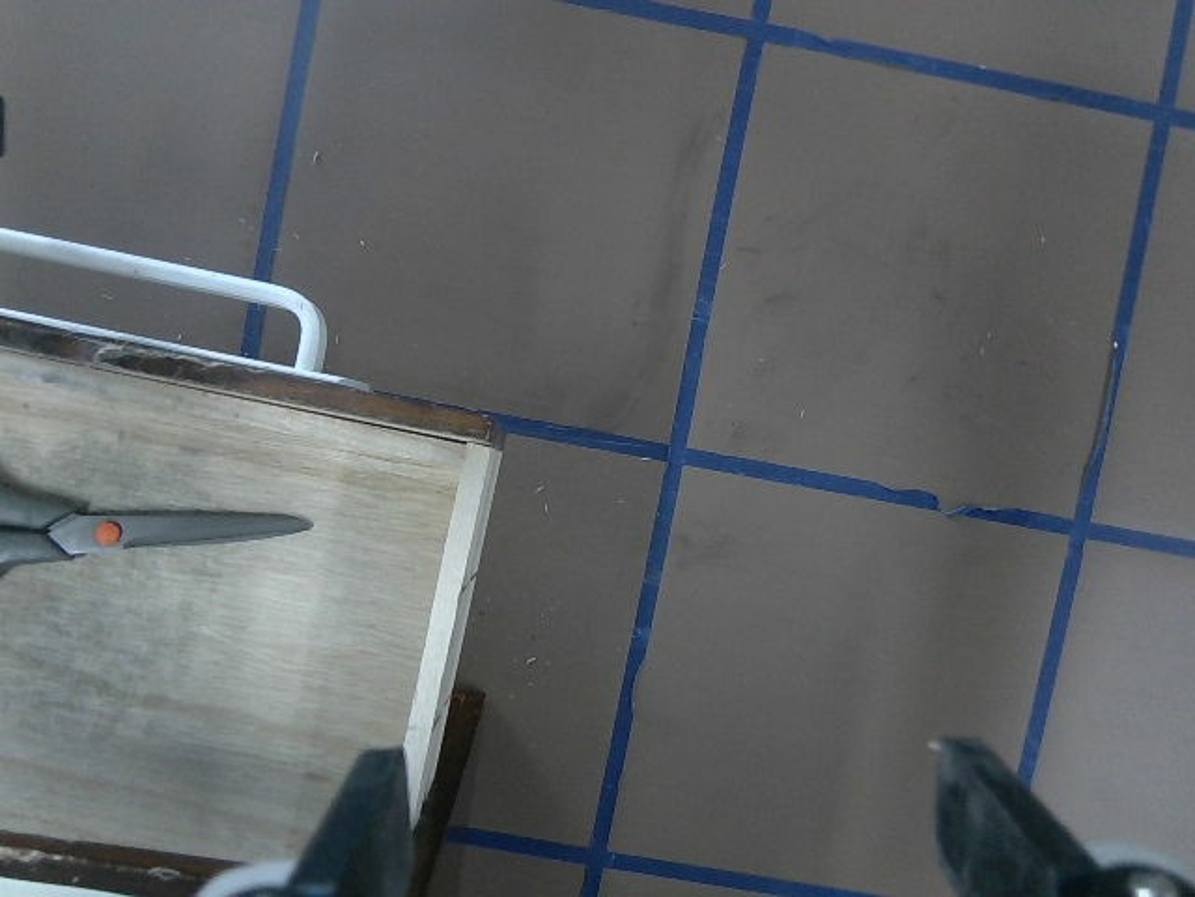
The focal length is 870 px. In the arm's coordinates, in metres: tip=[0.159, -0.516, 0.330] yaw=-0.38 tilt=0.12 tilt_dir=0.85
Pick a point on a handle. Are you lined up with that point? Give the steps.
Handle: at (40, 247)
Going straight down, the gripper lands at: (606, 558)
Offset right in the image ≈ -0.220 m
Offset up in the image ≈ 0.144 m
Image right, in the arm's axes = (cos(yaw), sin(yaw)) = (cos(-0.38), sin(-0.38)) = (0.929, -0.371)
Image up, in the arm's axes = (-sin(yaw), cos(yaw)) = (0.371, 0.929)
Move = offset right × image right + offset up × image up = -0.220 × (0.929, -0.371) + 0.144 × (0.371, 0.929) = (-0.151, 0.215) m
Target = tip + move = (0.159, -0.516) + (-0.151, 0.215) = (0.008, -0.301) m
Distance to move = √((-0.151)² + 0.215²) = 0.263 m
Lined up (within 0.02 m)? 0.263 ≥ 0.02, so no
